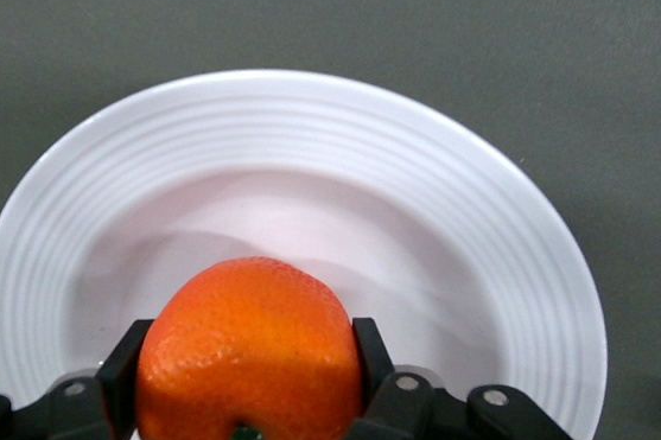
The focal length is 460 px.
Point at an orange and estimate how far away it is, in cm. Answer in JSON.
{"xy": [248, 375], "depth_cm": 12.1}
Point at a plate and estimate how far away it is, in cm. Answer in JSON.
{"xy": [332, 176], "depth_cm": 15.4}
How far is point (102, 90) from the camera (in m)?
0.169
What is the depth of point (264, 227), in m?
0.169
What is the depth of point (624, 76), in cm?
14.7
